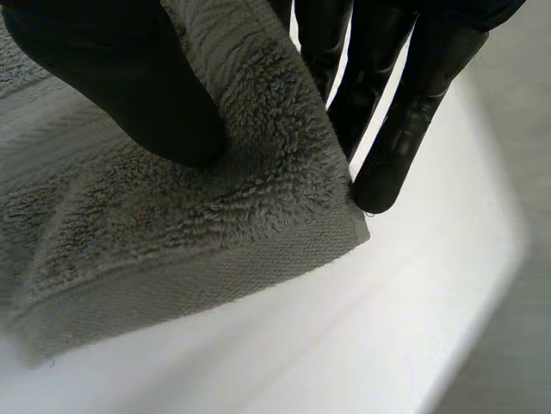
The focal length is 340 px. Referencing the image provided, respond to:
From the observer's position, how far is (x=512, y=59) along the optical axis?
514 mm

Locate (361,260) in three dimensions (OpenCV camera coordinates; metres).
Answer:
(0.079, 0.050, 0.302)

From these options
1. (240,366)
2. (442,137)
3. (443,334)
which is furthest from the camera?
(442,137)

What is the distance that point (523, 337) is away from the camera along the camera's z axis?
2.064ft

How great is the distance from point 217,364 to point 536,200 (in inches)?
23.10

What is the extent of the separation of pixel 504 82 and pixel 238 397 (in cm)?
59.3

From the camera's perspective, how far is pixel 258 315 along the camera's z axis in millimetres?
230

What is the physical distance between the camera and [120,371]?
17.4 cm

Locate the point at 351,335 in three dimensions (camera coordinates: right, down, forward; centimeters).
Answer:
(6.5, 10.7, 27.6)

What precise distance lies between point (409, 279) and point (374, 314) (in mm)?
68

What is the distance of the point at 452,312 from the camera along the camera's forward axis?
0.38m

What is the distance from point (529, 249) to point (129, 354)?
2.142 feet

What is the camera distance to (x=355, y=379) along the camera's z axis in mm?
268

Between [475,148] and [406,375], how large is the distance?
1.289 feet

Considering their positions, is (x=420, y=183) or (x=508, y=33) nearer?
(x=420, y=183)

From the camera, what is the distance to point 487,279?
17.95 inches

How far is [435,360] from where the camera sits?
33.8cm

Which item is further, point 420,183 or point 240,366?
point 420,183

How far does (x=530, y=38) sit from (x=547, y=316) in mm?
460

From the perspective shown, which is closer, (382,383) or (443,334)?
(382,383)

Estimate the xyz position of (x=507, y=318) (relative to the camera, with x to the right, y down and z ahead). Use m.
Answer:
(0.448, 0.218, 0.639)

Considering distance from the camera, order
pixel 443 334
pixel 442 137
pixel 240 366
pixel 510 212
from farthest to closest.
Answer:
1. pixel 510 212
2. pixel 442 137
3. pixel 443 334
4. pixel 240 366

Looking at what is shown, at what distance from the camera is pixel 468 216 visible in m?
0.46
